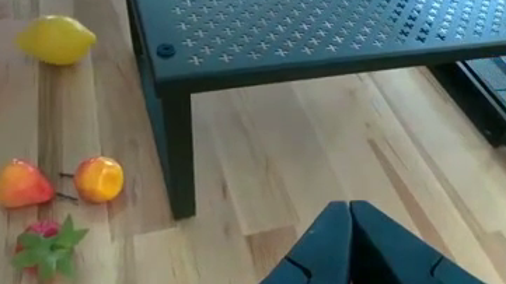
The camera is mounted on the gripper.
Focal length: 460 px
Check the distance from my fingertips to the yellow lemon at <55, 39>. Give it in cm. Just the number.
38.1
